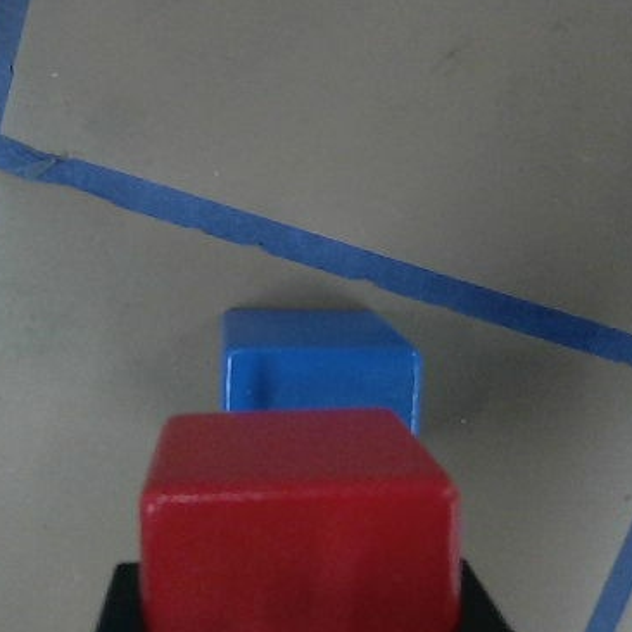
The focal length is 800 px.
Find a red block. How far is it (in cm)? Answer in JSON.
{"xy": [301, 551], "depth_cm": 12.5}
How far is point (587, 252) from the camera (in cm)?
24.5
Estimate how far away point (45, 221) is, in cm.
23.7
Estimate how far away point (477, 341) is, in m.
0.249
